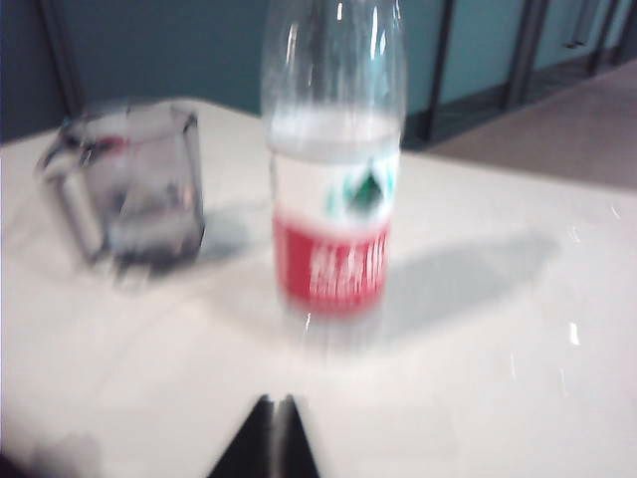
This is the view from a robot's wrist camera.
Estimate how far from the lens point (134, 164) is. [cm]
Roughly 27.0 cm from the viewpoint.
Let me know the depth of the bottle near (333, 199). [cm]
I'd say 19.3 cm.
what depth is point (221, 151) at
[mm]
About 531 mm.
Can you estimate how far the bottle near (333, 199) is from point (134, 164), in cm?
Approximately 14.3 cm.
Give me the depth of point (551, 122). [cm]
I'd estimate 286.9 cm.
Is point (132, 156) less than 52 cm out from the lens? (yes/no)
yes
